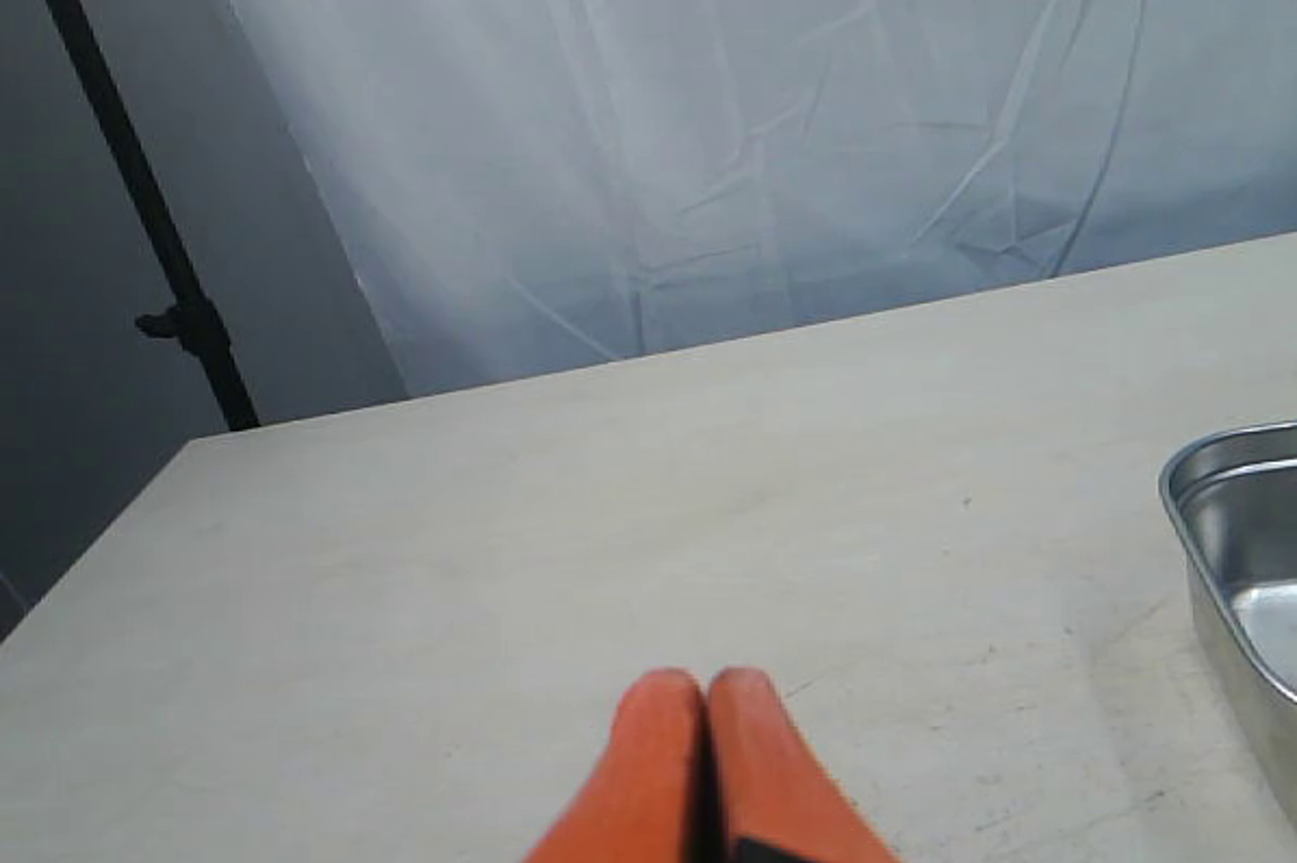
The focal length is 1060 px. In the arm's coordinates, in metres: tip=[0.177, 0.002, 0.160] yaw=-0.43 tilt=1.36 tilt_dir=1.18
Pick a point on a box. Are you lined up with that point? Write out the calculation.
Box: pixel (1280, 736)
Where the gripper would land if it went straight down: below the picture
Offset right in the picture ≈ 0.135 m
Offset up in the picture ≈ 0.125 m
Picture right, in the arm's axes = (cos(yaw), sin(yaw)) = (cos(-0.43), sin(-0.43)) = (0.909, -0.417)
Picture up, in the arm's axes = (-sin(yaw), cos(yaw)) = (0.417, 0.909)
Move = offset right · picture right + offset up · picture up = 0.135 · (0.909, -0.417) + 0.125 · (0.417, 0.909) = (0.175, 0.057) m
New position = tip + move = (0.177, 0.002) + (0.175, 0.057) = (0.352, 0.059) m
Distance to move = √(0.175² + 0.057²) = 0.184 m
Lined up (within 0.02 m)? 0.184 ≥ 0.02, so no
